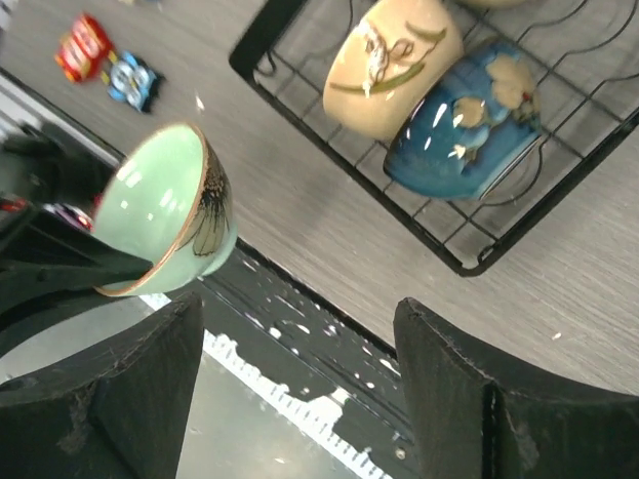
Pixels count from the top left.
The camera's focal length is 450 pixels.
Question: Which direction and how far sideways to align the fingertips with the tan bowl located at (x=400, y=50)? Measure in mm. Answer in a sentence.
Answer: To line the gripper up with the tan bowl located at (x=400, y=50), it needs to move 66 mm right.

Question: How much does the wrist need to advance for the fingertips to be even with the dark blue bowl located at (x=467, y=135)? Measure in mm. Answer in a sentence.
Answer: Counting only the direction the gripper points, the dark blue bowl located at (x=467, y=135) is ahead of the jaw tips by 151 mm.

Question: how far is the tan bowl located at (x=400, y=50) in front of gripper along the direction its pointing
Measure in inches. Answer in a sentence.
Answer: The fingertips would draw level with the tan bowl located at (x=400, y=50) after a forward move of 8.2 in.

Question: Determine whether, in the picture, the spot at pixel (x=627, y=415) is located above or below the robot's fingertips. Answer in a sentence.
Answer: The spot at pixel (x=627, y=415) appears below the robot's fingertips in the picture.

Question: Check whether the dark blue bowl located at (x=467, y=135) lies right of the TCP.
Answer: Yep

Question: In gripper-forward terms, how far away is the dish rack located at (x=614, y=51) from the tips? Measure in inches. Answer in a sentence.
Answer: Depth-wise, along the approach, the dish rack located at (x=614, y=51) lies in front of the fingers by 10.2 in.

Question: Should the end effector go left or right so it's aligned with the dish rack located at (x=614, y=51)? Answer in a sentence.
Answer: In the photo, the dish rack located at (x=614, y=51) is found to the right of the gripper.

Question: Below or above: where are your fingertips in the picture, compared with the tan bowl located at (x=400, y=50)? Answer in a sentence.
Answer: In the picture, the fingertips are below the tan bowl located at (x=400, y=50).

